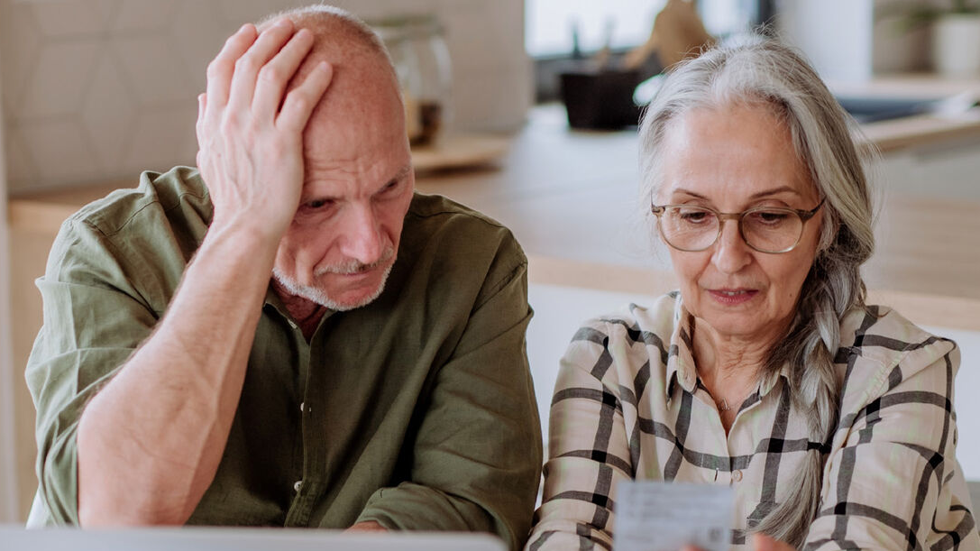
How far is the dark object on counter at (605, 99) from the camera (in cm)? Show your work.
Edges: (559, 80), (641, 80)
Physical size: about 20.0 cm
Size in pixels = 641 - 559 = 82 px
Focal length: about 1480 px
Depth = focal length * physical size / size in pixels = 1480 * 20.0 / 82 = 361.0 cm
